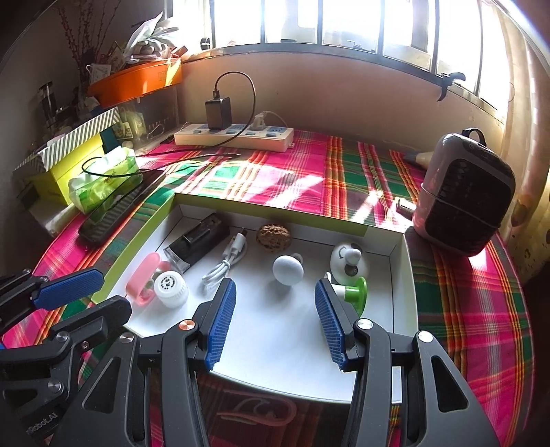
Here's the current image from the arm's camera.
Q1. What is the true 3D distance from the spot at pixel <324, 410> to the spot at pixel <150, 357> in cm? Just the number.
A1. 11.8

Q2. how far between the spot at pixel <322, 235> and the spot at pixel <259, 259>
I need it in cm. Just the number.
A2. 6.3

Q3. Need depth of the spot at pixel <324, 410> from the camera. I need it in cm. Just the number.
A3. 10.3

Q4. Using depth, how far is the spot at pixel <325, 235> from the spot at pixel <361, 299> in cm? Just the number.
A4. 7.6

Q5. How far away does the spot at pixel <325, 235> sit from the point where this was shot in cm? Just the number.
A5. 19.4

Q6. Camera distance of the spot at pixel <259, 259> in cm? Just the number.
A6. 19.2

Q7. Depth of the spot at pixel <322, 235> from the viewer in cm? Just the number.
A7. 19.5

